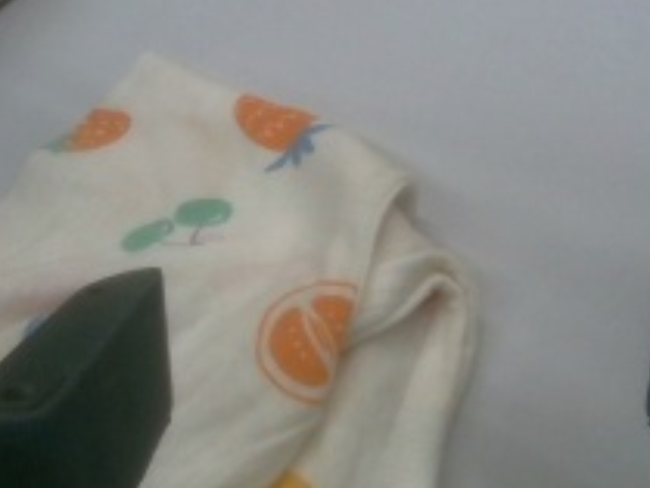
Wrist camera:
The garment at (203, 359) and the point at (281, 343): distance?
About 0.7 inches apart.

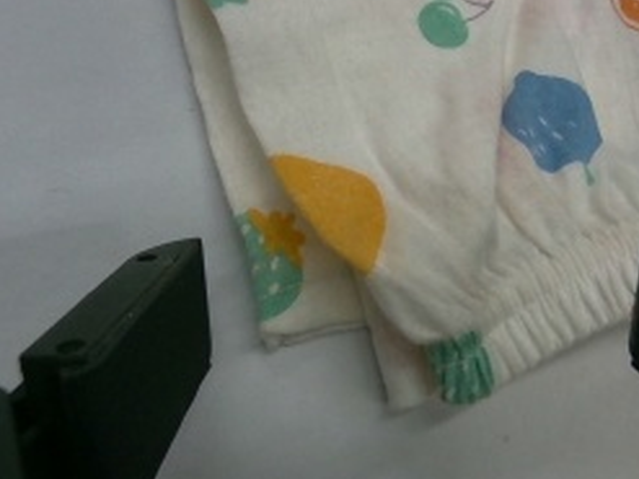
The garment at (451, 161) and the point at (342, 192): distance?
About 1.1 inches apart.

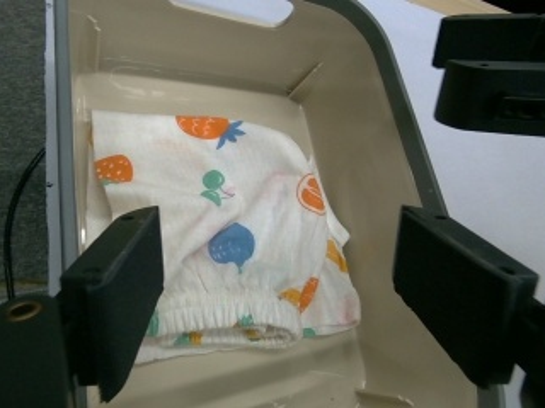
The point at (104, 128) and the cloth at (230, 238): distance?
About 3.8 inches apart.

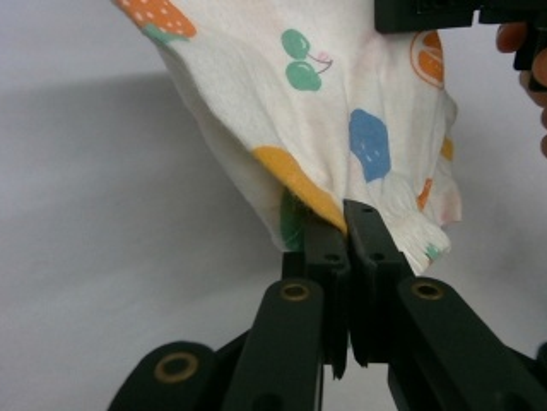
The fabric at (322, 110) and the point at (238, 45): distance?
About 1.4 inches apart.

